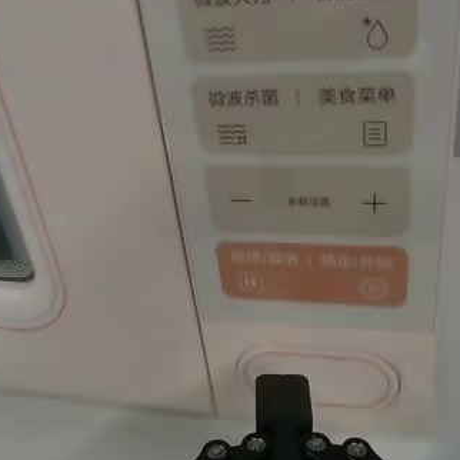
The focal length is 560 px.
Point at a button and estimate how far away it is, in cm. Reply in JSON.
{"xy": [360, 202], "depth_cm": 15.9}
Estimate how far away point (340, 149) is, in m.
0.152
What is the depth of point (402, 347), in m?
0.184
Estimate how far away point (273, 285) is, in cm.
18.0
